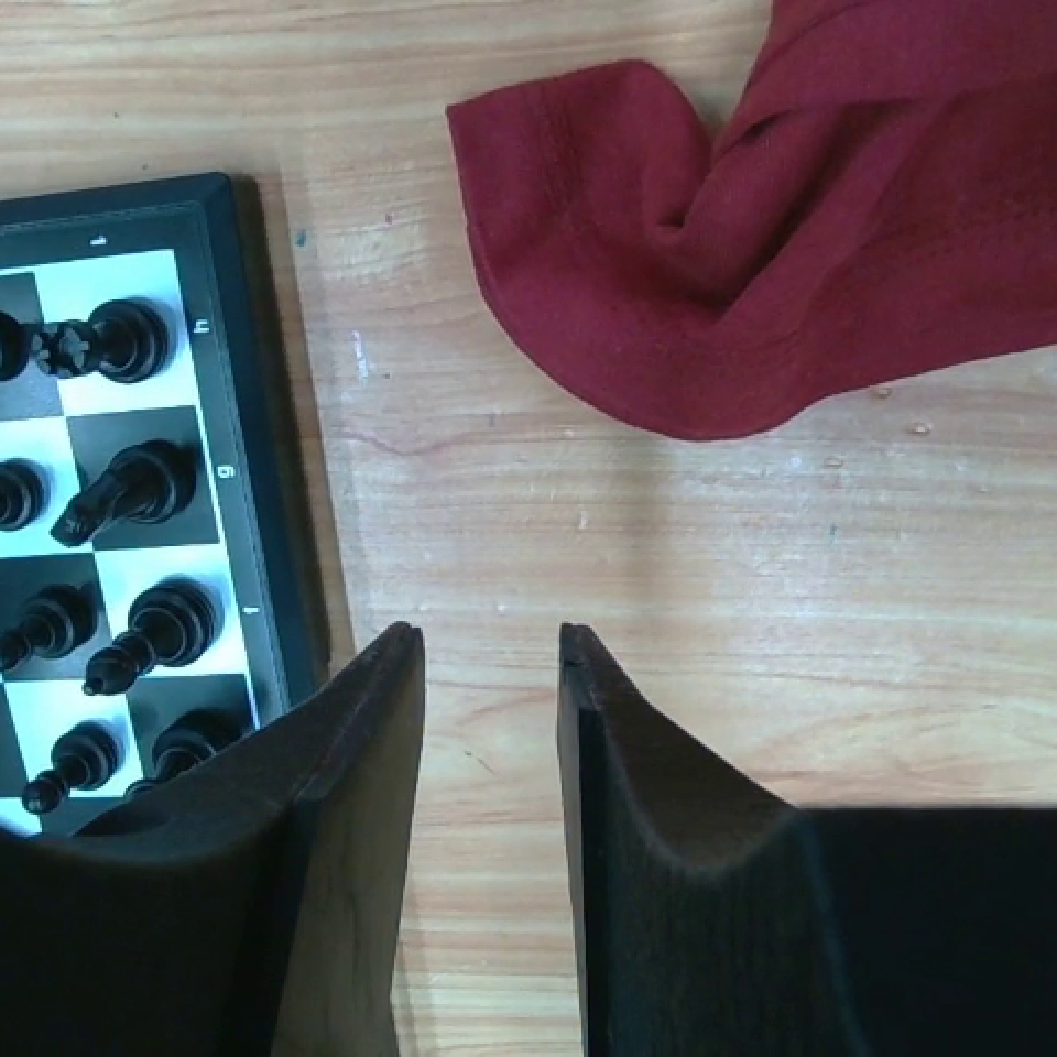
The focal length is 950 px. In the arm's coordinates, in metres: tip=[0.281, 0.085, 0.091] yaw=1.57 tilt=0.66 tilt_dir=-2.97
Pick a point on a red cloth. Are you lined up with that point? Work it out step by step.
Red cloth: pixel (791, 221)
Where the gripper would land if it went straight down: (544, 539)
Gap right in the picture ~ 0.046 m
Gap up in the picture ~ 0.067 m
Picture right, in the arm's axes = (cos(yaw), sin(yaw)) = (cos(1.57), sin(1.57)) = (0.001, 1.000)
Picture up, in the arm's axes = (-sin(yaw), cos(yaw)) = (-1.000, 0.001)
Move = gap right * picture right + gap up * picture up = 0.046 * (0.001, 1.000) + 0.067 * (-1.000, 0.001) = (-0.067, 0.046) m
New position = tip + move = (0.281, 0.085) + (-0.067, 0.046) = (0.214, 0.131) m
Distance to move = sqrt((-0.067)**2 + 0.046**2) = 0.081 m
Lined up (within 0.02 m)? 0.081 >= 0.02, so no
